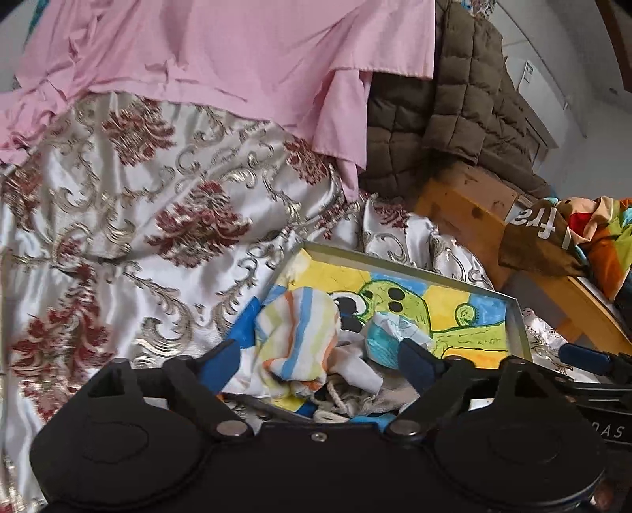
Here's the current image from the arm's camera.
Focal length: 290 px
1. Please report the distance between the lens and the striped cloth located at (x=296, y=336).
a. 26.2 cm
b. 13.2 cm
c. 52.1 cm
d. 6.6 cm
a.
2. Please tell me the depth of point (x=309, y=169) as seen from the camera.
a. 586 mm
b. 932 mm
a.
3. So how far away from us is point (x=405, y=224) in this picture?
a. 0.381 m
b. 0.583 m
b.
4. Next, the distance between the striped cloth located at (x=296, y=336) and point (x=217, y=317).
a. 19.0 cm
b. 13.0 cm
b.
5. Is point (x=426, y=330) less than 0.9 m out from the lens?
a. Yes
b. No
a.
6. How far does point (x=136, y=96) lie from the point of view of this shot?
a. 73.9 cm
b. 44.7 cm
b.
